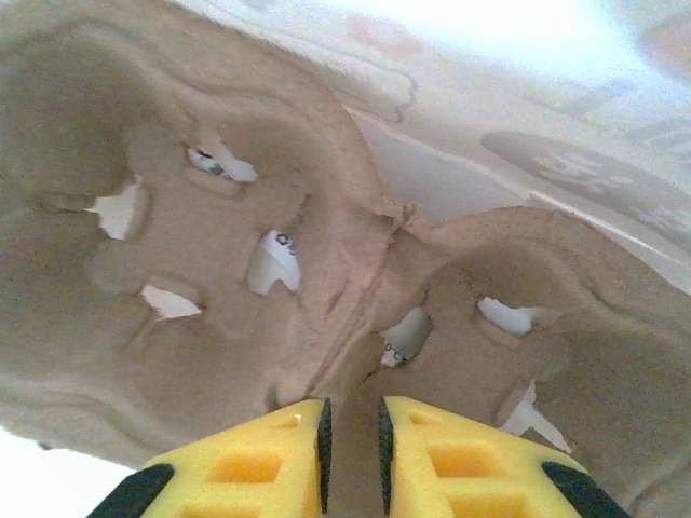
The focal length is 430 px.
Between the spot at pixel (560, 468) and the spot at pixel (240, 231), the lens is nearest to the spot at pixel (560, 468).
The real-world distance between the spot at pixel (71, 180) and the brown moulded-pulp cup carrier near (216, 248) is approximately 0.048 metres.
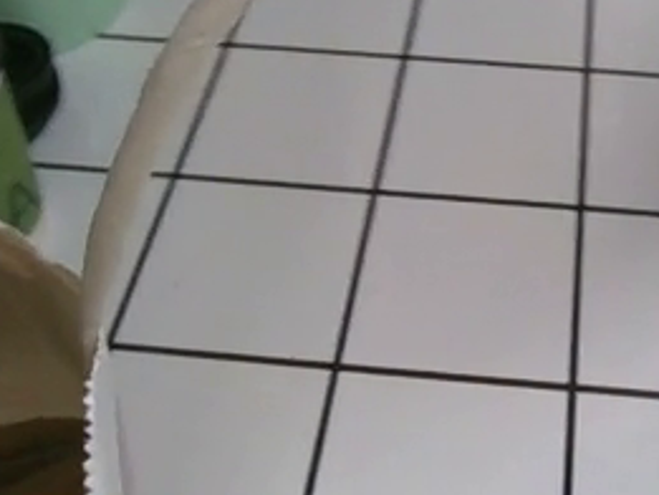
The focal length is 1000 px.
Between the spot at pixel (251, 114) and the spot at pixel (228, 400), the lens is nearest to the spot at pixel (228, 400).
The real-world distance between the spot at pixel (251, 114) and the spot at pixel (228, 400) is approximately 0.171 metres.
